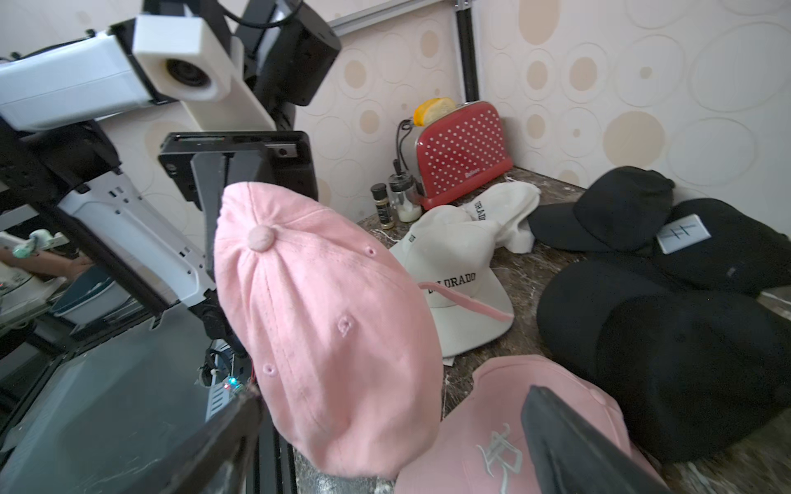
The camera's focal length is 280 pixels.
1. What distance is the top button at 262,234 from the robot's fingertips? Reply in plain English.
Distance from the claw tips to the top button at 262,234 is estimated at 0.109 meters.
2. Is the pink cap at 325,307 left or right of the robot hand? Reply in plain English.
From the hand's current position, the pink cap at 325,307 is to the left.
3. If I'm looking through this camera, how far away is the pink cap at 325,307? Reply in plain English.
The pink cap at 325,307 lies at roughly 0.145 meters from the camera.
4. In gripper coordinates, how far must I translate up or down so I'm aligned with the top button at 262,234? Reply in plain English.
In the gripper's own frame, the vertical correction needed to align with the top button at 262,234 is 0.025 meters up.
